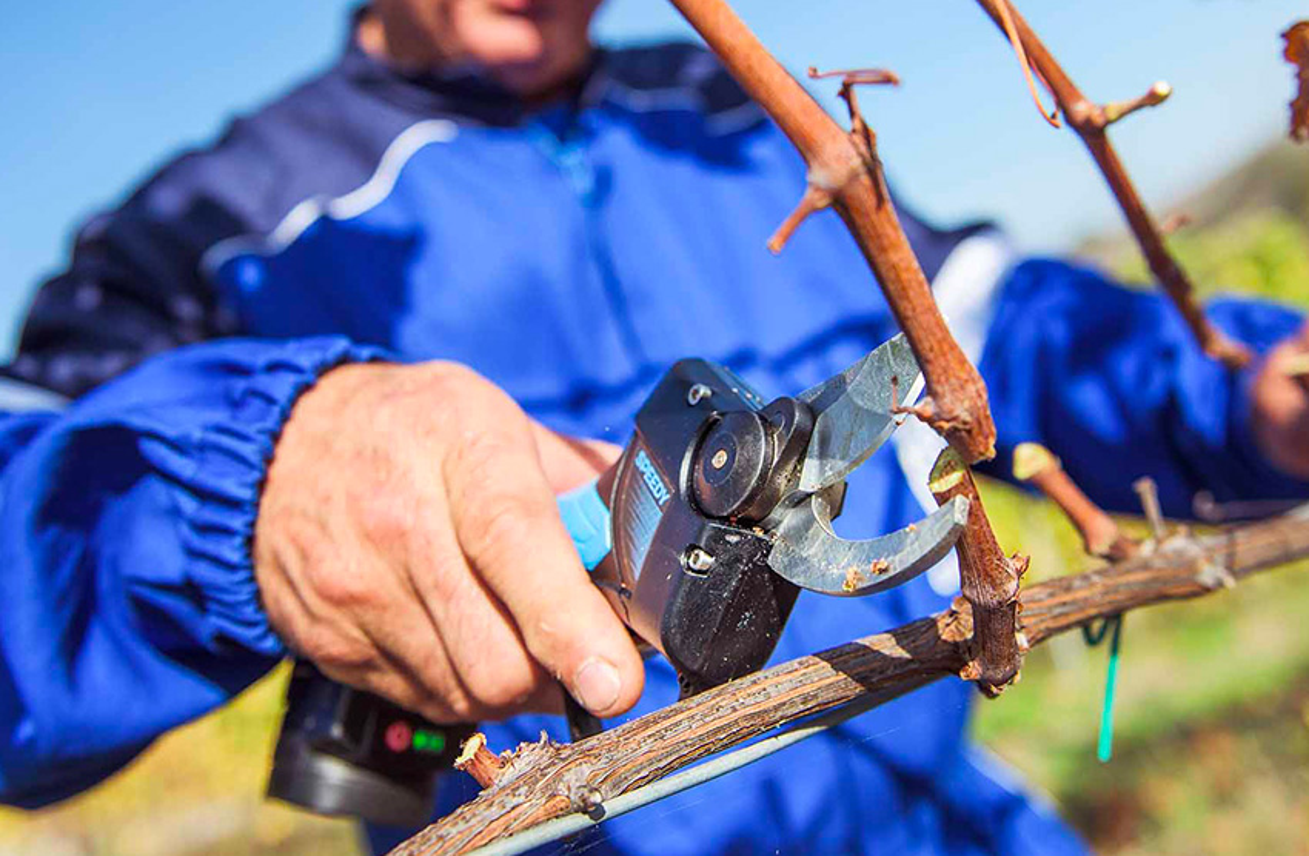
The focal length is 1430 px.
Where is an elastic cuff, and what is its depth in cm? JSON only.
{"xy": [245, 482], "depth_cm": 44.4}
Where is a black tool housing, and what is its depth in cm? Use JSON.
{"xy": [704, 524], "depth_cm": 36.3}
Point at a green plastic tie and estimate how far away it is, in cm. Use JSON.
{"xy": [1108, 681], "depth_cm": 47.7}
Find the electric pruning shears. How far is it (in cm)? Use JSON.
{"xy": [669, 564], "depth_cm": 36.7}
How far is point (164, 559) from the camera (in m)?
0.476
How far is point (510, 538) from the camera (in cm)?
37.7
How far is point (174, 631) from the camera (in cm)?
50.2
